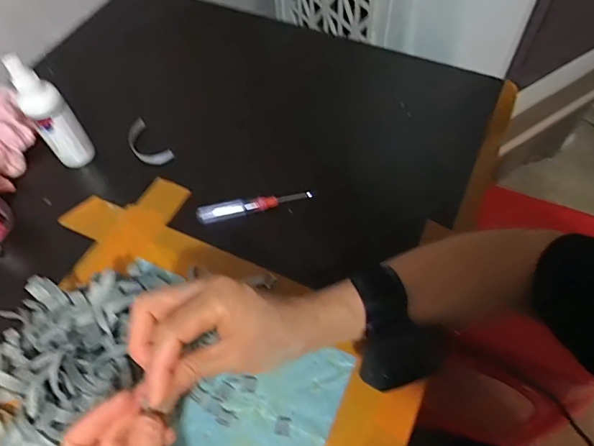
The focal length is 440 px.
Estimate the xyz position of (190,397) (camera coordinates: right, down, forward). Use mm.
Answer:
(-87, 143, 362)

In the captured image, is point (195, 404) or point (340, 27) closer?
point (195, 404)

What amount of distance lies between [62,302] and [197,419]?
0.155 metres

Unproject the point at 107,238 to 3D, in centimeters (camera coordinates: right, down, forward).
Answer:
(-19.1, 1.6, 44.7)

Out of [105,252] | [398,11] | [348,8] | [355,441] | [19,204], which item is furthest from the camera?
[348,8]

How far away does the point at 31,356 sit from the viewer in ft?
1.242

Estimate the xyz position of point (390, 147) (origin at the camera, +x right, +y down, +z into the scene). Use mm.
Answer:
(124, -100, 584)

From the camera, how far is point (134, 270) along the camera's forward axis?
0.420 m

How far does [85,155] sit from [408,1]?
520mm

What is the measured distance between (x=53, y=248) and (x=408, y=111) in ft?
1.426

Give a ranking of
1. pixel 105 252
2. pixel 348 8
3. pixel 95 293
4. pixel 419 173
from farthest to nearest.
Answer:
pixel 348 8 → pixel 419 173 → pixel 105 252 → pixel 95 293

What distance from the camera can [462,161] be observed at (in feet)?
1.668

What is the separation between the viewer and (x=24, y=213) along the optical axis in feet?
1.649

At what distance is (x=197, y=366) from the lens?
28.8 centimetres

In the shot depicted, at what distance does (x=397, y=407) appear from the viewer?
1.131 ft

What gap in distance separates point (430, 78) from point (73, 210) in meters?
0.446

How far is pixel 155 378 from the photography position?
26.5cm

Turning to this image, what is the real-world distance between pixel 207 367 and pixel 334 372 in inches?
4.87

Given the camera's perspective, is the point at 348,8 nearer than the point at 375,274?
No

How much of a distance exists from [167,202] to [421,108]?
30.5 cm

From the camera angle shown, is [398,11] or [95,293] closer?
[95,293]

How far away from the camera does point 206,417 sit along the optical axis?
1.169 feet

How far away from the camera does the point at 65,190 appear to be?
0.518m
